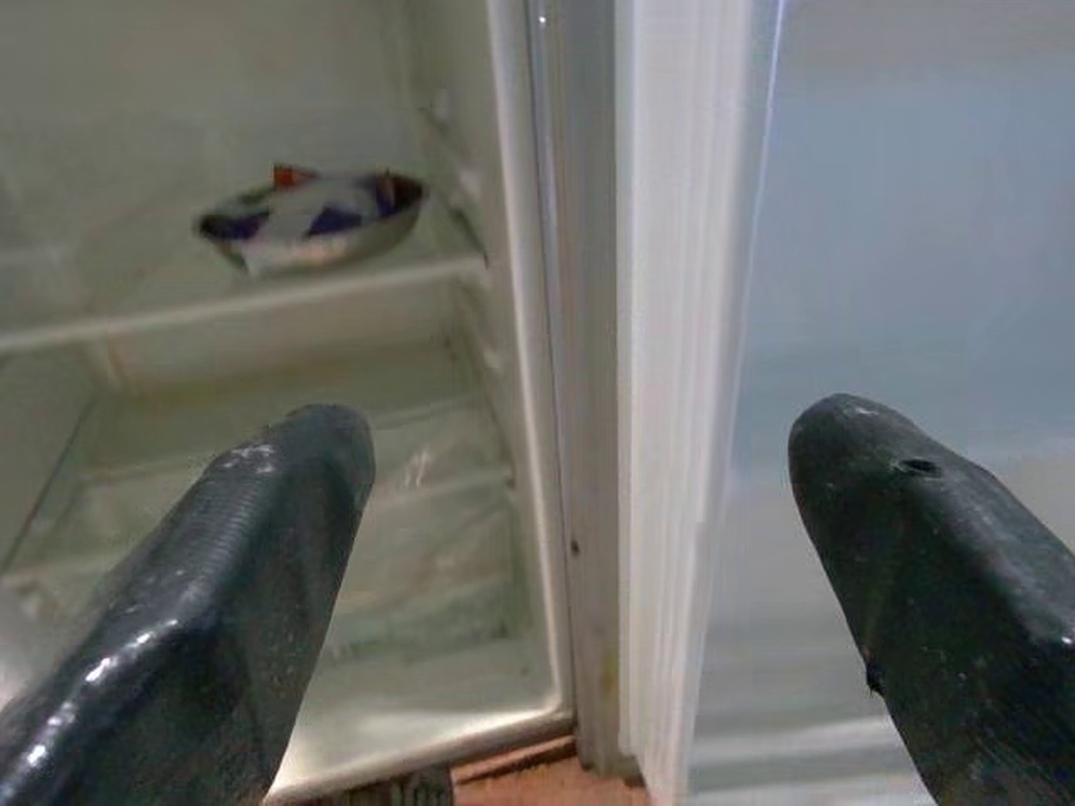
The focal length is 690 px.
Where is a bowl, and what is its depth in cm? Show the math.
Position in the image: (311, 214)
Edges: (197, 220), (415, 220)
Span in pixels = 415 - 197 = 218 px
True span ~ 14.4 cm
Depth = focal length * true span / span in pixels = 690 * 14.4 / 218 = 45.6 cm
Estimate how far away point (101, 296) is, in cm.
43.0
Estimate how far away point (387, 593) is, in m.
0.616
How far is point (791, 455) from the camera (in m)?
0.103
